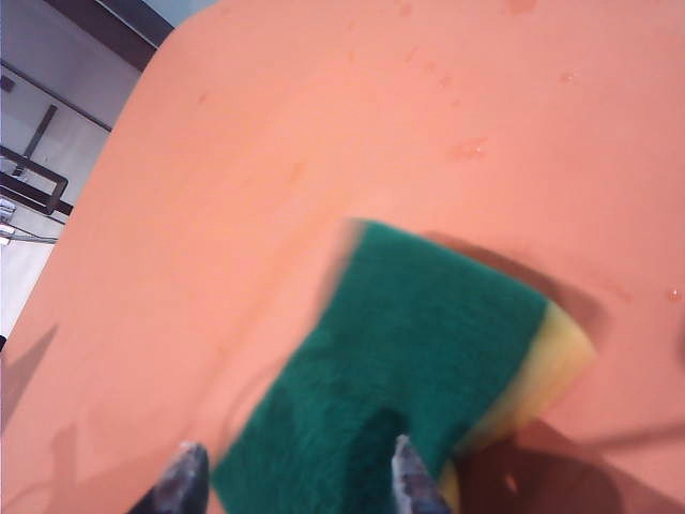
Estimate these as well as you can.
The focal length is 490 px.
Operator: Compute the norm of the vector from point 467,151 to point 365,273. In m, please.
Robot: 0.068 m
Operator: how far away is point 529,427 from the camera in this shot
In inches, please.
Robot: 5.2 in
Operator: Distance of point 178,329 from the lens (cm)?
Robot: 25.7 cm
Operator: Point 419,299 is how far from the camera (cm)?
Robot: 14.3 cm
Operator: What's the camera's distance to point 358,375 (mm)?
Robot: 142 mm
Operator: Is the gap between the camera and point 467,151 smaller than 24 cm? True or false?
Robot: true
